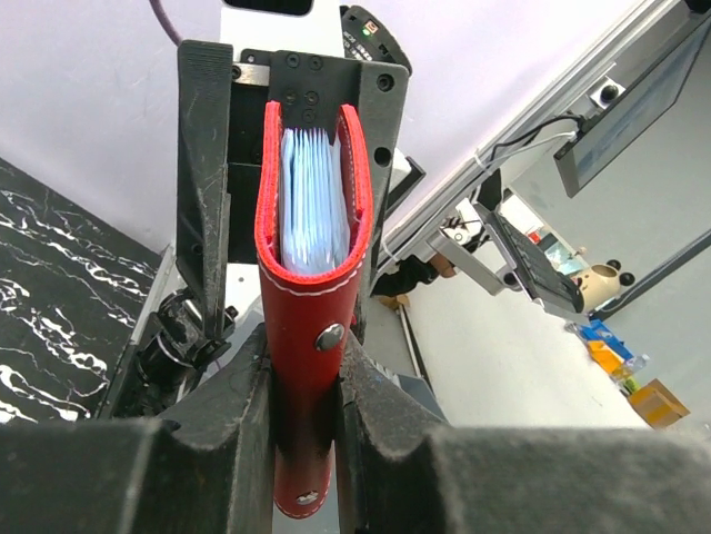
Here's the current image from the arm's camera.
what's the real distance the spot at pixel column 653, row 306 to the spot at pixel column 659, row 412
2.3 ft
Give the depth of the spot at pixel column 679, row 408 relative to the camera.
7.1 ft
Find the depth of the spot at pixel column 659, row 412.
7.2 ft
